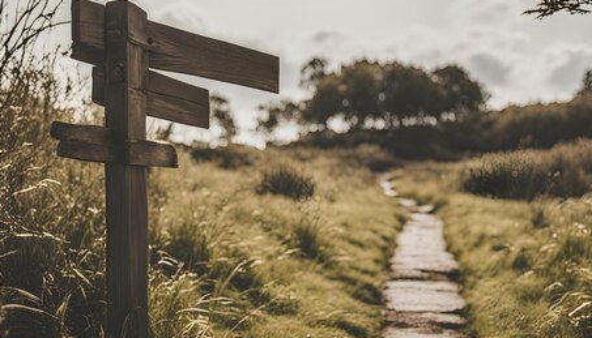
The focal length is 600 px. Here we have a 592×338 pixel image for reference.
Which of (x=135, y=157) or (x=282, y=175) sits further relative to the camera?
(x=282, y=175)

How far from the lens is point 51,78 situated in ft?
18.6

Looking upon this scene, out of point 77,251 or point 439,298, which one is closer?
point 77,251

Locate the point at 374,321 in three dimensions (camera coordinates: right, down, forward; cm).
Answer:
(71, 138, 542)

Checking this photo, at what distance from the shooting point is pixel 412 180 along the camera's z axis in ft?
67.7

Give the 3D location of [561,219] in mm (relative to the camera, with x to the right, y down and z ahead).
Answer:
(3363, 647, 7428)

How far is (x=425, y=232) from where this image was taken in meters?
9.94

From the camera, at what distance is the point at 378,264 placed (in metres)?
7.66

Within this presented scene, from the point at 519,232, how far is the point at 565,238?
1.48 meters

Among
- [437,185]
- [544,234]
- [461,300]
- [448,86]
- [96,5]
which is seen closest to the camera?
[96,5]

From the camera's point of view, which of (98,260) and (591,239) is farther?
(591,239)

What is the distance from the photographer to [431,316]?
561cm

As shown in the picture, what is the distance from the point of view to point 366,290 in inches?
249

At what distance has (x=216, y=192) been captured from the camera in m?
8.81

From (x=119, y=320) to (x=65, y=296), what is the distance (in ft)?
1.17

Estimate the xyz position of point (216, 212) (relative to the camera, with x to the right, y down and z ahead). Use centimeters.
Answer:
(-101, 55, 768)

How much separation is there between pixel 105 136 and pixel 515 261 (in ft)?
16.5

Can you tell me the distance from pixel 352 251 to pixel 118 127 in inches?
195

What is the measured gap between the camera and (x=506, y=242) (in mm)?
7523

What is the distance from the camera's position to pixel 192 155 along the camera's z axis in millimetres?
18766

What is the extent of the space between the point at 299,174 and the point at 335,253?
474 cm

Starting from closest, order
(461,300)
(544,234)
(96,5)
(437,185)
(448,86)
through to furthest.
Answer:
(96,5)
(461,300)
(544,234)
(437,185)
(448,86)

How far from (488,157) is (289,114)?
51.9 metres
